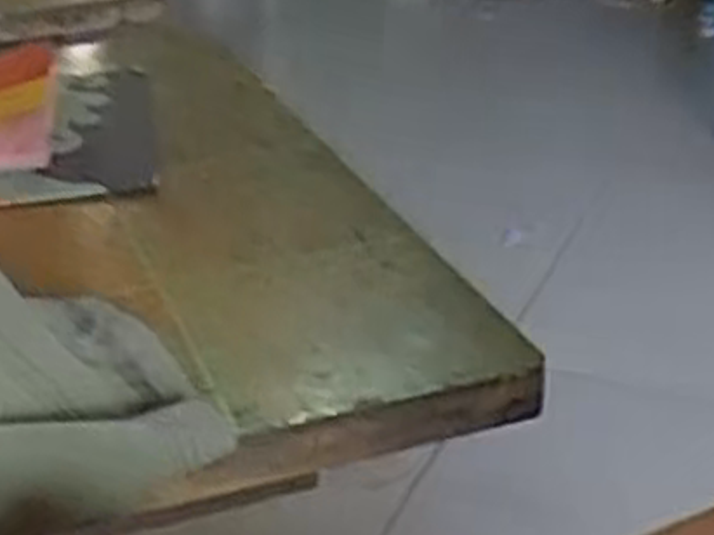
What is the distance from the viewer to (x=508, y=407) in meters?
0.397

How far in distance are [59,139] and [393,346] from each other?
225 millimetres

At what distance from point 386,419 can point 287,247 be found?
0.336 ft

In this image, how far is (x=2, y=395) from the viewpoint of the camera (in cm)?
35.7

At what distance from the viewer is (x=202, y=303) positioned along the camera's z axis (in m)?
0.434

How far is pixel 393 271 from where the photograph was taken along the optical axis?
0.449 meters

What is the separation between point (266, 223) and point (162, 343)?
0.315ft

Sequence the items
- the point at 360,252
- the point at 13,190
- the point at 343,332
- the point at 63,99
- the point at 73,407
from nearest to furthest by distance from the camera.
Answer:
the point at 73,407
the point at 343,332
the point at 360,252
the point at 13,190
the point at 63,99

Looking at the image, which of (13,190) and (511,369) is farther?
(13,190)

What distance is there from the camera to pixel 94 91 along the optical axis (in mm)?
615

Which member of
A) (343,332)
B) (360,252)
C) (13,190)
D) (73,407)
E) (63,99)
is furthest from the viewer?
(63,99)

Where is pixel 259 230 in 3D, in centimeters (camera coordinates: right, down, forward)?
(-3.6, -1.4, 47.8)

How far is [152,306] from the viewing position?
43.5 cm

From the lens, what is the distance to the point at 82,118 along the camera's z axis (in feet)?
1.940

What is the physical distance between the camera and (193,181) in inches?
20.23

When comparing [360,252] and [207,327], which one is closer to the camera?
[207,327]

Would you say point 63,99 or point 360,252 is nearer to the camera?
point 360,252

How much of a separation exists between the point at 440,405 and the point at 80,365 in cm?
10.7

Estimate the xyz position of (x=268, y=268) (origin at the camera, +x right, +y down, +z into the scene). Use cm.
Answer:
(-3.1, 0.0, 45.5)

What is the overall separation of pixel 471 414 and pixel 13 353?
137 mm

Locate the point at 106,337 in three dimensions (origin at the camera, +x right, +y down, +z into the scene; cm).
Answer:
(-7.6, 2.1, 38.9)

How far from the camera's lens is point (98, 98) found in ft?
1.994

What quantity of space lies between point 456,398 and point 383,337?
0.035 metres
